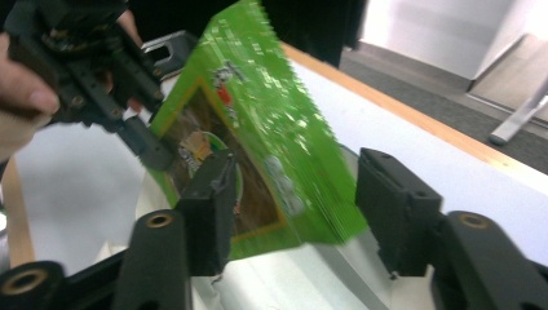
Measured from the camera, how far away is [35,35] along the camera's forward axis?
175mm

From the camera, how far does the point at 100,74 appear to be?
20.8 centimetres

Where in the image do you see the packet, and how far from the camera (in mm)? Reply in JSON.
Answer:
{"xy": [259, 129], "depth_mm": 118}

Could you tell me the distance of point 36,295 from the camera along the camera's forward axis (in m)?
0.05

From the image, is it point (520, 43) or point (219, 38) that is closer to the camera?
point (219, 38)

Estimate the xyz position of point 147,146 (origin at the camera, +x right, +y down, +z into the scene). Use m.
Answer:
(-0.083, -0.005, 0.186)

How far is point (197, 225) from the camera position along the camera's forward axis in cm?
7.0

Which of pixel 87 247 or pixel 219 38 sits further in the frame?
pixel 87 247

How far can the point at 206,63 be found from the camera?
13.5cm

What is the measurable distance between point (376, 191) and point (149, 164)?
160mm

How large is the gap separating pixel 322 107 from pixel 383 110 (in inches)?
3.85

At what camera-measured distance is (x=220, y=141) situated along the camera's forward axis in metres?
0.15

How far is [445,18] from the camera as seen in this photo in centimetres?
143.5

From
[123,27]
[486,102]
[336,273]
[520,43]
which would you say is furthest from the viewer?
[520,43]

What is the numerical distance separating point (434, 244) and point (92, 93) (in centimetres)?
20.4

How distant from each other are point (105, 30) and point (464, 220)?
0.24 meters

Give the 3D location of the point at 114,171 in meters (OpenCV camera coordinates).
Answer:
(-0.225, 0.023, 0.395)

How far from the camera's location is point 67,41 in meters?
0.18
